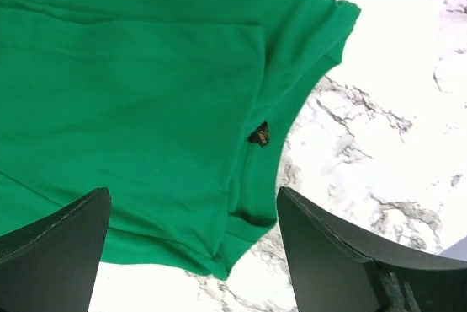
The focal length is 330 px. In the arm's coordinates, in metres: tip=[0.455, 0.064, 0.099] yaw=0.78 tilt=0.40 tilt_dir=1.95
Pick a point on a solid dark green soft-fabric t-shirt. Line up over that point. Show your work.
Solid dark green soft-fabric t-shirt: pixel (130, 71)
Where the gripper would land: (177, 125)
Error right in the picture ≈ -0.026 m
Error up in the picture ≈ 0.037 m
Picture right, in the arm's axes = (cos(yaw), sin(yaw)) = (cos(0.78), sin(0.78)) = (0.711, 0.703)
Picture up, in the arm's axes = (-sin(yaw), cos(yaw)) = (-0.703, 0.711)
Move = error right × picture right + error up × picture up = -0.026 × (0.711, 0.703) + 0.037 × (-0.703, 0.711) = (-0.044, 0.008) m
Goal = tip + move = (0.455, 0.064) + (-0.044, 0.008) = (0.411, 0.072) m
Length of the move = √((-0.044)² + 0.008²) = 0.045 m
Lined up already (within 0.02 m)? 0.045 ≥ 0.02, so no
